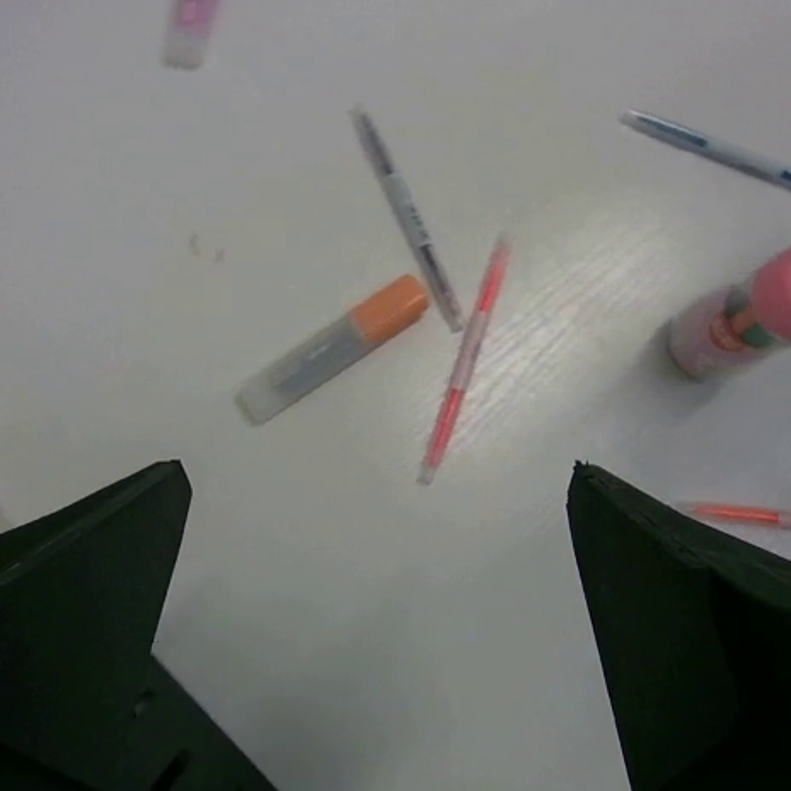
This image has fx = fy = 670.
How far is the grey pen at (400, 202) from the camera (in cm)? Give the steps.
Real span ≈ 15.1 cm
Opposite edges: (356, 109), (461, 327)
Apparent span = √((461 - 356)² + (327 - 109)²) = 242 px
Depth = focal length × real span / apparent span = 670 × 15.1 / 242 = 41.8 cm
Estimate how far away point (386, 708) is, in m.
0.353
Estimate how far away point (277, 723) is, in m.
0.350
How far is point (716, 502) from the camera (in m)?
0.377
